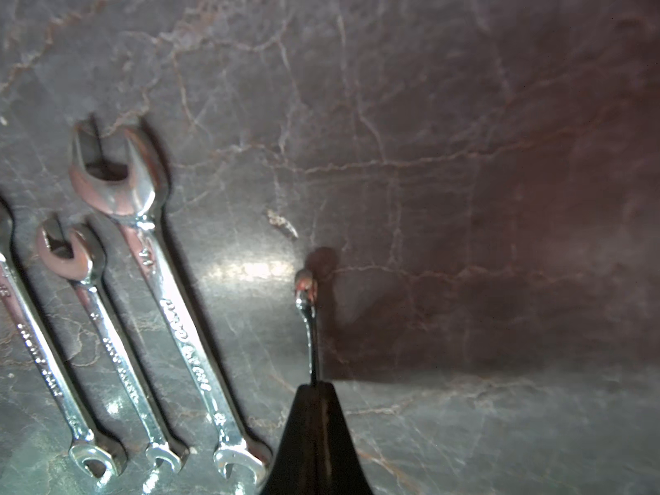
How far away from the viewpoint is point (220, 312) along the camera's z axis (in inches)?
4.01

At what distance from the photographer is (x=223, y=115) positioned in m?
0.077

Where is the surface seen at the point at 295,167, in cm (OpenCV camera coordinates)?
(-1.0, -2.2, 8.0)

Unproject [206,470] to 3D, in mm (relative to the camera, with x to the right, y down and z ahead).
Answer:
(-63, 106, 139)

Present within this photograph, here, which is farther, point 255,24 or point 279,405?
point 279,405

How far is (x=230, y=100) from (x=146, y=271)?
0.064 m

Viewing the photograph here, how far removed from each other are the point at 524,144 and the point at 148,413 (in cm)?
17.1

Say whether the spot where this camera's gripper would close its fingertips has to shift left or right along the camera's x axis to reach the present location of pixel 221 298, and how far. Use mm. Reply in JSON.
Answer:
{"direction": "left", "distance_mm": 35}

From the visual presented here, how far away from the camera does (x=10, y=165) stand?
0.295 feet

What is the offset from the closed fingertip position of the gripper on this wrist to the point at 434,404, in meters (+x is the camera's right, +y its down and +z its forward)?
(0.043, 0.004, 0.009)

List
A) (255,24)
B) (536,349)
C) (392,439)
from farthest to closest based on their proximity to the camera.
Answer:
(392,439) → (536,349) → (255,24)

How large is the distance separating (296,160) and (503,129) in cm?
5.3

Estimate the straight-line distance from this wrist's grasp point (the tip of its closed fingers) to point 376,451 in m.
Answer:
0.044

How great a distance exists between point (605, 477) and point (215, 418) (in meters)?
0.149

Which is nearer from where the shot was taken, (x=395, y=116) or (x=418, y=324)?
(x=395, y=116)

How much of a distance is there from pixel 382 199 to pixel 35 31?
4.31 inches

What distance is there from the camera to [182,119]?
0.258 feet

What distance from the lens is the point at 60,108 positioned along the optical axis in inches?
3.18

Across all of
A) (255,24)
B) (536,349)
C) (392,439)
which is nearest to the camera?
(255,24)

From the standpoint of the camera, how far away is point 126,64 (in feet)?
0.246

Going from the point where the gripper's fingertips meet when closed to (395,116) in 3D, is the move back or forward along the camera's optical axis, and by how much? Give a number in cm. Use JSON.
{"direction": "back", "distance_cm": 2.3}

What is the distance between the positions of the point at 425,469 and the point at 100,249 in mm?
151

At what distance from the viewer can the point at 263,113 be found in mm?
76

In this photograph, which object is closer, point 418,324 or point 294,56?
point 294,56

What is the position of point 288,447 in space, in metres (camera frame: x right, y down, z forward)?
(-0.010, 0.045, 0.068)

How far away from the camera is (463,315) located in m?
0.091

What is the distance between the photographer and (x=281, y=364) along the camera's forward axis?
0.353ft
